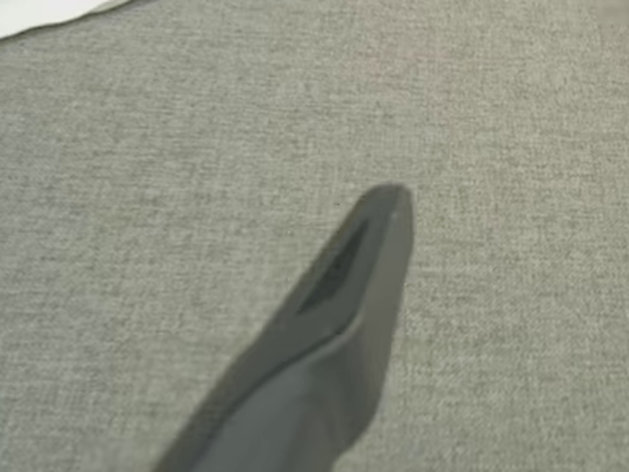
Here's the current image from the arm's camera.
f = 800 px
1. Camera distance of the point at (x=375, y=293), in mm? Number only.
89
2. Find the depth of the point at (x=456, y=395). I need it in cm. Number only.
16.4
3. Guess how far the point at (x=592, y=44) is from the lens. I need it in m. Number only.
0.227
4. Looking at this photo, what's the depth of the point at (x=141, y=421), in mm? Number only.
170
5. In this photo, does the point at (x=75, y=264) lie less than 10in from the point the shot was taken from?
Yes
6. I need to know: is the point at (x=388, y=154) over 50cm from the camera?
No
